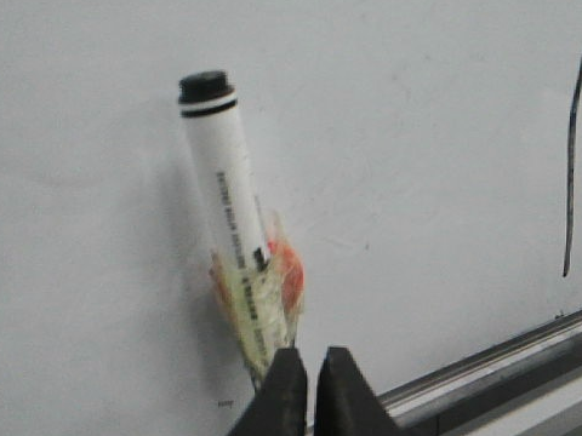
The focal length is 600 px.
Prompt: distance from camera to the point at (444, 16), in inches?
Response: 8.3 in

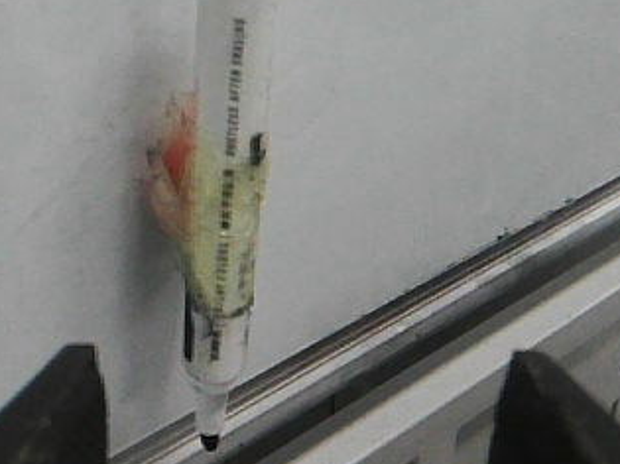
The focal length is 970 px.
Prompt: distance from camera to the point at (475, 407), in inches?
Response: 14.4 in

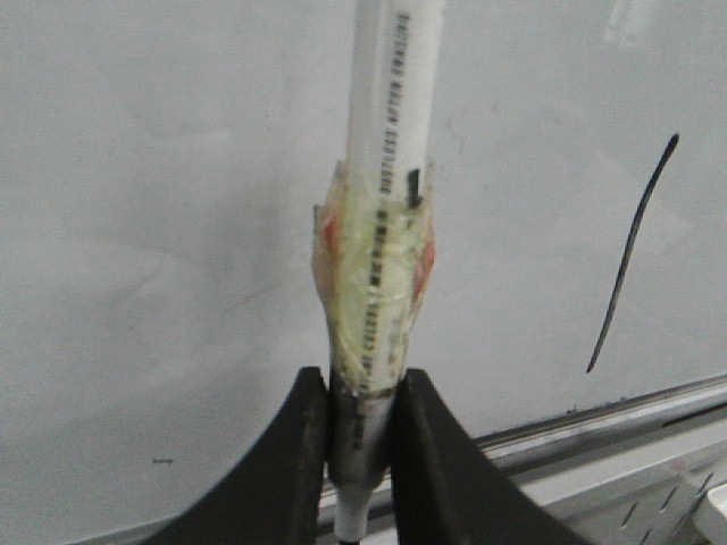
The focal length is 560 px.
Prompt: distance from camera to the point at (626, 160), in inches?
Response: 7.7 in

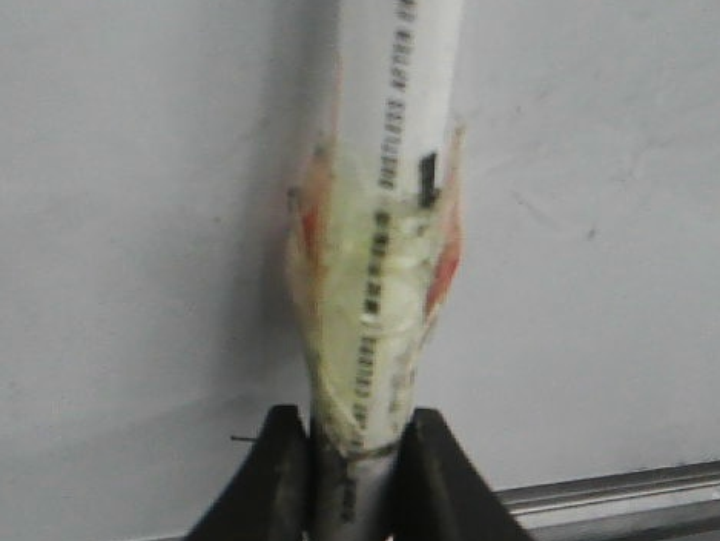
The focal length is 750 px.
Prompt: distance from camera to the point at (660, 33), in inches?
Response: 5.0 in

